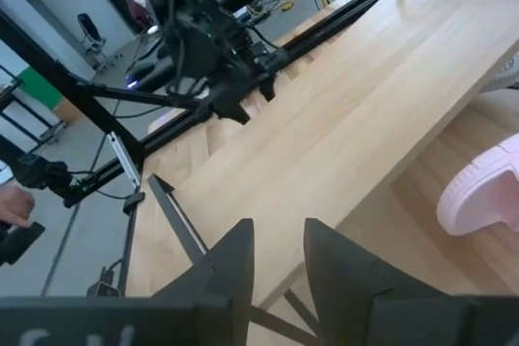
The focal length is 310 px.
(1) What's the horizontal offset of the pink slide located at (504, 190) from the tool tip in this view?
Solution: 192 millimeters to the right
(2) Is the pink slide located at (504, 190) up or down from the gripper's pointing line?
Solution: down
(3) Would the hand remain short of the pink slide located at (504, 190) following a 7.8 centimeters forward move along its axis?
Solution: yep
